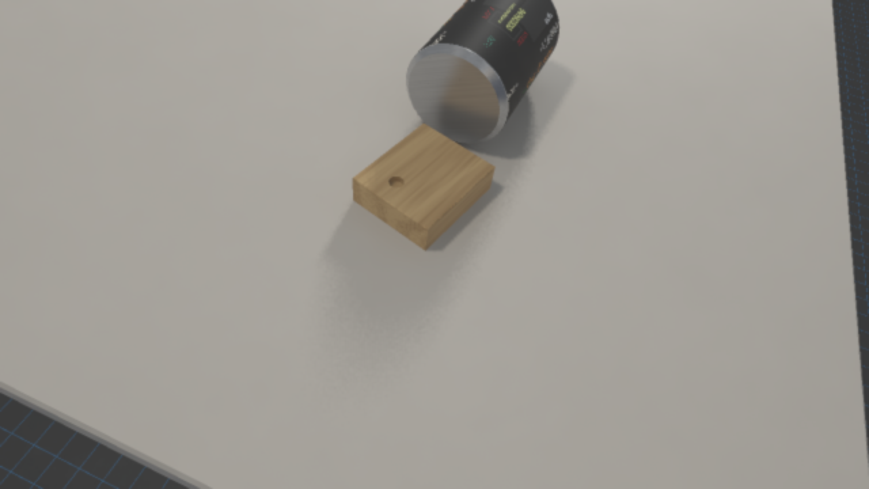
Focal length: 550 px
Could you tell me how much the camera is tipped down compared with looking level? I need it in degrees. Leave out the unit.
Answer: 53
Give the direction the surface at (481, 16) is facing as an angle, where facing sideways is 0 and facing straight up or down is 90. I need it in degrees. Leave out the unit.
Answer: 82
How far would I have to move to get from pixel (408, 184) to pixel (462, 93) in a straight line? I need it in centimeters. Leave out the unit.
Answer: 7
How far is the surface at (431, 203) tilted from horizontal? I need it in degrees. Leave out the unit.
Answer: 0
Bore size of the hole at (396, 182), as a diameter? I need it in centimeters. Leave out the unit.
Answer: 1
